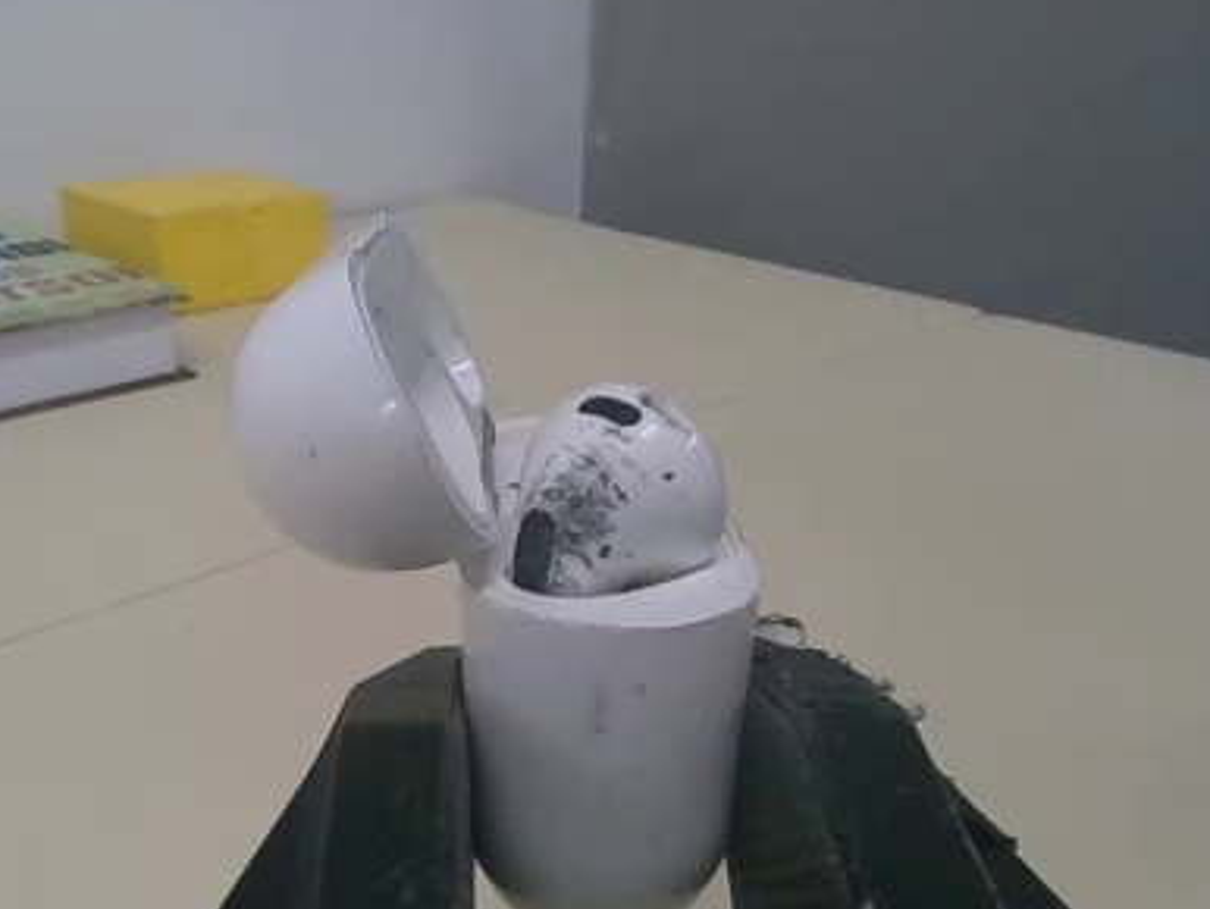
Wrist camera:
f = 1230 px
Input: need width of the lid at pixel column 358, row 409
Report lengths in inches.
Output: About 0.6in
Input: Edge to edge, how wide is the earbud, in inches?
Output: About 0.5in
